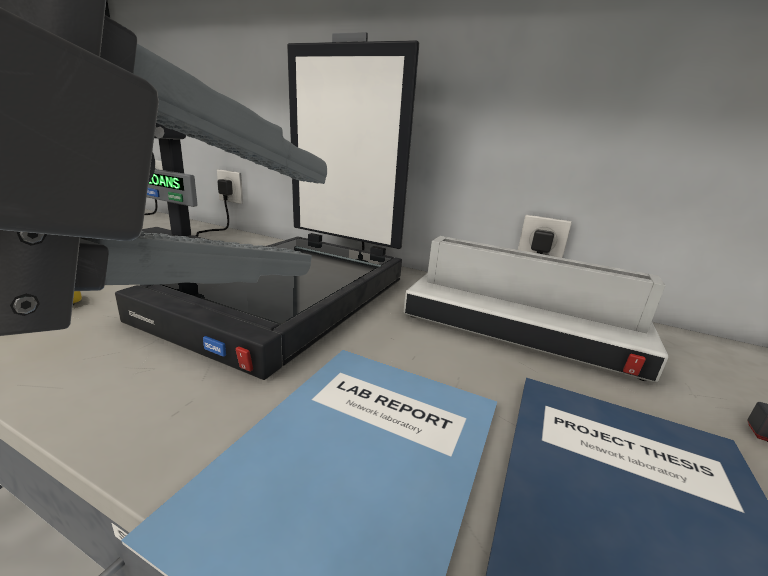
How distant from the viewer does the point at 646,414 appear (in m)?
0.423

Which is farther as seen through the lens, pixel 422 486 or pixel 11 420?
pixel 11 420

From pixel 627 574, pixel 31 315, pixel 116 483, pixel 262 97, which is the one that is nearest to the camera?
pixel 31 315

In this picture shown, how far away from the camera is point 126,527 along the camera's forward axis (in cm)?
29.6

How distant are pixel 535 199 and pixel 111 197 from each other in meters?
0.747

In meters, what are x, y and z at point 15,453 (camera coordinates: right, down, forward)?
(-0.384, 0.172, 0.388)

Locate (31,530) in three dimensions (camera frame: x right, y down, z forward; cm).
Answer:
(-101.8, 70.1, 107.5)

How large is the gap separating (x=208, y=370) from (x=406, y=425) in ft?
0.822

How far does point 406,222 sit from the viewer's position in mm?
844

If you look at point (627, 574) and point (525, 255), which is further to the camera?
point (525, 255)

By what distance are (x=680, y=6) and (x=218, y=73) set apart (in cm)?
94.8

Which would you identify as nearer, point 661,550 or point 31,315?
point 31,315

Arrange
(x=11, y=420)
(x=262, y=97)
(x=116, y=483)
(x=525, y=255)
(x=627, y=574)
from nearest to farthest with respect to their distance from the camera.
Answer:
(x=627, y=574) < (x=116, y=483) < (x=11, y=420) < (x=525, y=255) < (x=262, y=97)

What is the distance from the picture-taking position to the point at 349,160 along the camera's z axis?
73.3cm

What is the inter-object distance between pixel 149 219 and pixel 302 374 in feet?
3.053

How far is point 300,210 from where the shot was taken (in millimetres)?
825

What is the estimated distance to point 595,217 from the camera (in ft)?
2.237

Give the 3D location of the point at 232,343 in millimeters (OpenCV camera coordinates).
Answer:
(-181, 66, 445)

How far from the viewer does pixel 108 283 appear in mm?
103

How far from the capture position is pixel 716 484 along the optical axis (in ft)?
1.106

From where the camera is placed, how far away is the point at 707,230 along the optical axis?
618 millimetres

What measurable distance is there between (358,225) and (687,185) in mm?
577

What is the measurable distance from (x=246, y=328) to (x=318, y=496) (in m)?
0.226
